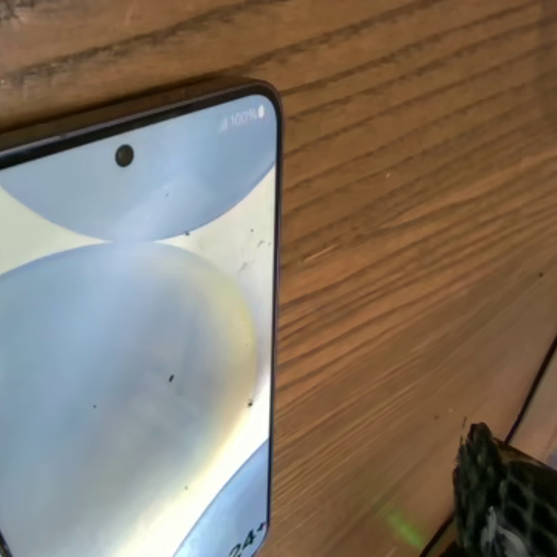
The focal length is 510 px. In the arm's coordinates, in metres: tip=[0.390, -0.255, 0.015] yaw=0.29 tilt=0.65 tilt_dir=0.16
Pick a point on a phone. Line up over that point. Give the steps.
Phone: pixel (64, 269)
Going straight down, the gripper lands at: (165, 396)
Gap right in the picture ≈ -0.016 m
Gap up in the picture ≈ 0.037 m
Picture right, in the arm's axes = (cos(yaw), sin(yaw)) = (cos(0.29), sin(0.29)) = (0.958, 0.286)
Picture up, in the arm's axes = (-sin(yaw), cos(yaw)) = (-0.286, 0.958)
Move = gap right · picture right + gap up · picture up = -0.016 · (0.958, 0.286) + 0.037 · (-0.286, 0.958) = (-0.026, 0.031) m
Target = tip + move = (0.390, -0.255) + (-0.026, 0.031) = (0.364, -0.224) m
Length of the move = √((-0.026)² + 0.031²) = 0.040 m
Lined up already (within 0.02 m)? 0.040 ≥ 0.02, so no
